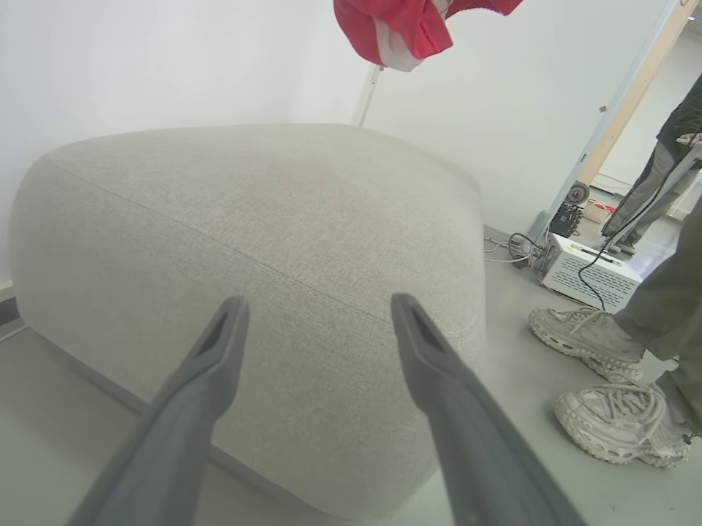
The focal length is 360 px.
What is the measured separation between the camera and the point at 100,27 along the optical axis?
50.5 centimetres

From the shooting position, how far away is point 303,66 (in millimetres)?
1085

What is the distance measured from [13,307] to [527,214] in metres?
1.689

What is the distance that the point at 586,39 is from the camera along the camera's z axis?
4.157 feet

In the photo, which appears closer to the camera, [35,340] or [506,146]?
[35,340]

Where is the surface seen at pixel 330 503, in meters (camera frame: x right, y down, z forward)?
(-0.020, 0.246, 0.350)

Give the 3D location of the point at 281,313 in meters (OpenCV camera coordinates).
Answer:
(-0.060, 0.043, 0.306)

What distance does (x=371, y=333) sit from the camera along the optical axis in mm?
299

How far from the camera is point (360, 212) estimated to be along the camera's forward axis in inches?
16.38

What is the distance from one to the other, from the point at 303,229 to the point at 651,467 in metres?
0.882

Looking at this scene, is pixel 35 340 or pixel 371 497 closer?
pixel 371 497

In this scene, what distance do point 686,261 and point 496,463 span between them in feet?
3.337

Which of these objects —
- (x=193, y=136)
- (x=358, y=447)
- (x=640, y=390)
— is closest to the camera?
(x=358, y=447)

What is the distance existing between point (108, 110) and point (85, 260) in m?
0.371

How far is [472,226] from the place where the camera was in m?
0.555

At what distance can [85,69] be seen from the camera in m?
0.514

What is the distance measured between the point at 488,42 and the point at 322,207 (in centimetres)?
135.1

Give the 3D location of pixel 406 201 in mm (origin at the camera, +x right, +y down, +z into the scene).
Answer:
(77, -84, 499)

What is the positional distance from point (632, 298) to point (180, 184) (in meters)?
1.029

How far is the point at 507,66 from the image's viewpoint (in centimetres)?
138.3

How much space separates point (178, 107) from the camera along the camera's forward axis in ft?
2.354

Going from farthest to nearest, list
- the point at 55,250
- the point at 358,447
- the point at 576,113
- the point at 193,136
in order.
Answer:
the point at 576,113
the point at 193,136
the point at 55,250
the point at 358,447

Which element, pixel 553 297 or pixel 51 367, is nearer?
pixel 51 367
